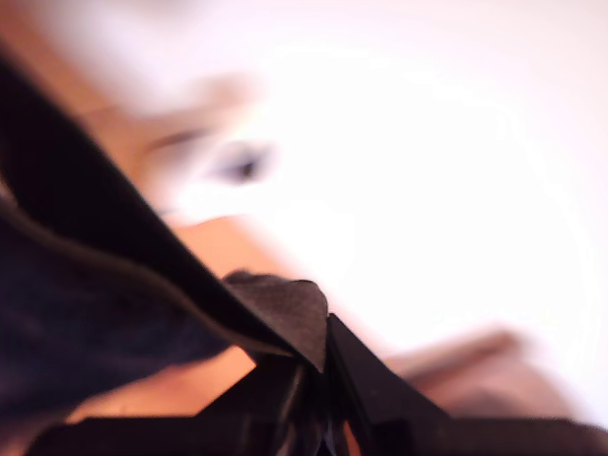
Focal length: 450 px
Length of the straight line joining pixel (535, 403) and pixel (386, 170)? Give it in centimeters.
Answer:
37.7
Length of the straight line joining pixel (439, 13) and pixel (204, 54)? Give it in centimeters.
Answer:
22.4
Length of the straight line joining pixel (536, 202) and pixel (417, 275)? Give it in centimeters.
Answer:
15.5
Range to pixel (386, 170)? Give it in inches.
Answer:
18.5
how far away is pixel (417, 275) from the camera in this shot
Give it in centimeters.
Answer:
53.5
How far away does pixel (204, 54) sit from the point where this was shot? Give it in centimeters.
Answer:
45.0
